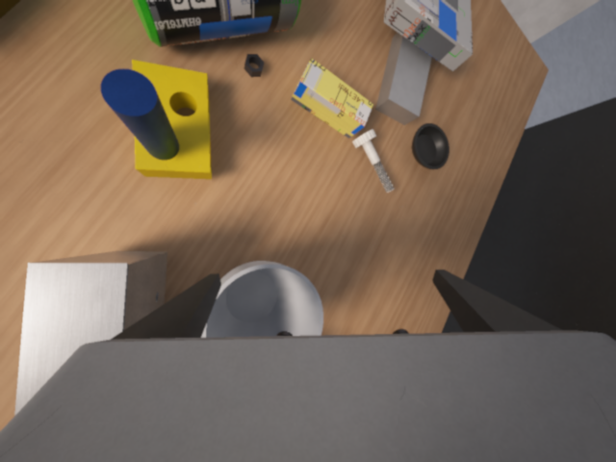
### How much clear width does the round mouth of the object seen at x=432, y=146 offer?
4.9 cm

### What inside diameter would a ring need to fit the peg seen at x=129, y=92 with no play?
2.2 cm

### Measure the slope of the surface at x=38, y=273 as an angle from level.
0 degrees

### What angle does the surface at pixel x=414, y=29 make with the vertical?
11 degrees

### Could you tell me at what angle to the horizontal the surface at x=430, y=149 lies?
0 degrees

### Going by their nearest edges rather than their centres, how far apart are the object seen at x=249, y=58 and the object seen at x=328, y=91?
3.4 cm

